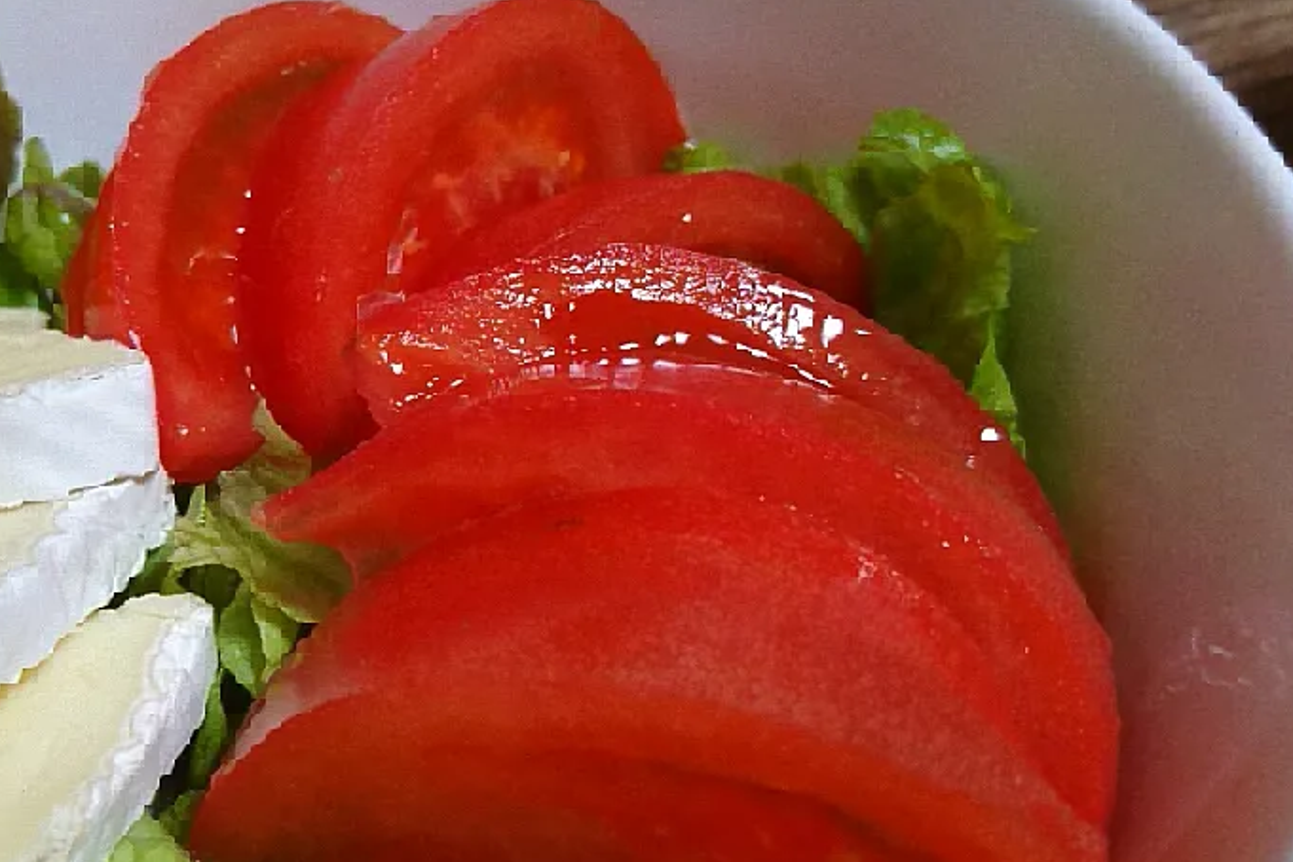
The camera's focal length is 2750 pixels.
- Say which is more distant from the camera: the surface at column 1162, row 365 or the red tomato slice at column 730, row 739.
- The surface at column 1162, row 365.
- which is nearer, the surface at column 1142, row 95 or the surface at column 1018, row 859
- The surface at column 1018, row 859.
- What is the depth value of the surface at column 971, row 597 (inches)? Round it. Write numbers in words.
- Eight inches.
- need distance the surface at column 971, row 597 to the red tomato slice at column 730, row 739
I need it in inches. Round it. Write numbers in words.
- One inch.
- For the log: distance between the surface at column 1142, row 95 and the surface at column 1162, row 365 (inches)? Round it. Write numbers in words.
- One inch.
